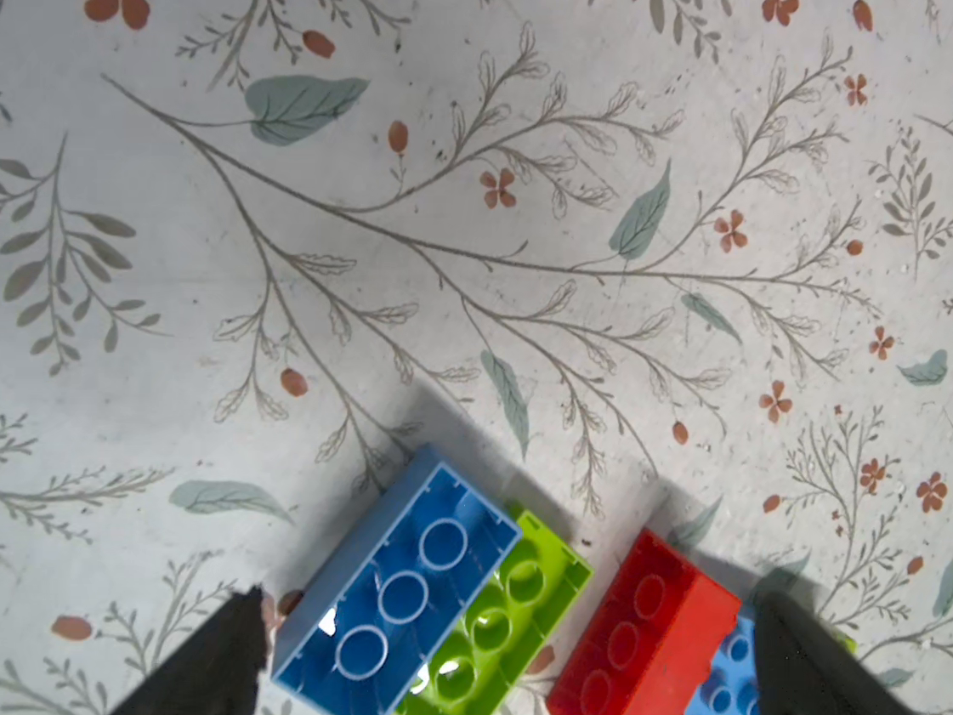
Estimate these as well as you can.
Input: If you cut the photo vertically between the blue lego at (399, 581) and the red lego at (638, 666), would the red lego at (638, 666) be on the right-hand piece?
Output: yes
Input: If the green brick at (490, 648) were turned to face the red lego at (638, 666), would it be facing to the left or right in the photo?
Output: right
